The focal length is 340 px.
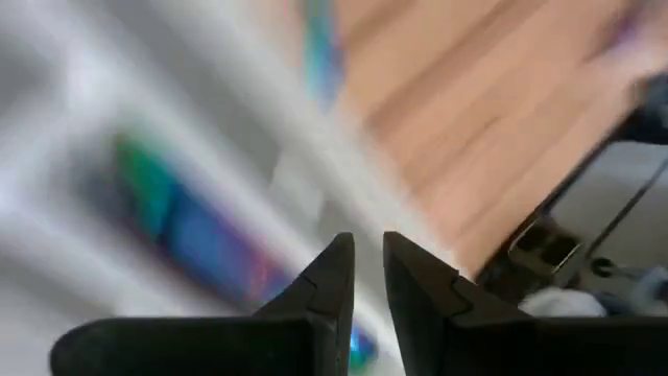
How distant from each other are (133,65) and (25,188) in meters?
0.074

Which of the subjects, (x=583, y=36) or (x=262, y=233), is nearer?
(x=262, y=233)

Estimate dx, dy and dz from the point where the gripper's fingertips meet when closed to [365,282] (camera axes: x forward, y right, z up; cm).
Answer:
(14.5, 1.2, -5.0)

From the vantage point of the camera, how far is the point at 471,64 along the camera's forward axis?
0.248 m

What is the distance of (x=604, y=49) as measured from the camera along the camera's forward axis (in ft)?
1.029

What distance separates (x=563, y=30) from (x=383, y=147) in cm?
19.8

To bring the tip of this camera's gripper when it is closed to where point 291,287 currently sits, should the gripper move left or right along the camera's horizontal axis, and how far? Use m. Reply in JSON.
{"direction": "left", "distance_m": 0.019}

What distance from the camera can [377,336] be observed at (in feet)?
0.869

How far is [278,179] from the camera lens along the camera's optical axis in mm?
202

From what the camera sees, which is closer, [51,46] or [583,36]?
[51,46]

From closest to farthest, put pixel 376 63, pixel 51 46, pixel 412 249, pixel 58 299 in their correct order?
pixel 412 249
pixel 51 46
pixel 58 299
pixel 376 63

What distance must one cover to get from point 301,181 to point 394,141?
2.85 inches

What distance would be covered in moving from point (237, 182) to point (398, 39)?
0.446ft

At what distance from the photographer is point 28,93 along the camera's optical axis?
0.144 meters

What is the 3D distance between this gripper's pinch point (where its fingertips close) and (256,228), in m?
0.111

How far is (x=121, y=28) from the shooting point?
152 millimetres

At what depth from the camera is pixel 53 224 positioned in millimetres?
161

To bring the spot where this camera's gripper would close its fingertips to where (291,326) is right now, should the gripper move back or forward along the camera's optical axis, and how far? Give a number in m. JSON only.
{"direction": "back", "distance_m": 0.075}

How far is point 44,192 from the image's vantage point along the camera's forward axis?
15.6 centimetres

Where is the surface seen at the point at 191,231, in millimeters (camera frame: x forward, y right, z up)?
(189, -82, -23)

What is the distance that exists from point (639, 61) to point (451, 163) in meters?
0.257

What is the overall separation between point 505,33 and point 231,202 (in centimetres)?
23.6

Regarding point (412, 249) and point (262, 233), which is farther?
point (262, 233)

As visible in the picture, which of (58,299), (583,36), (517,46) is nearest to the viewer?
(58,299)

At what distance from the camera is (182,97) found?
16.9 cm

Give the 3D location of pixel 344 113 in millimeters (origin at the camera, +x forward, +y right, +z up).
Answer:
(213, 5, 49)

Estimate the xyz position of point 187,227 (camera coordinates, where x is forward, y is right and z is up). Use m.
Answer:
(0.188, -0.083, -0.020)
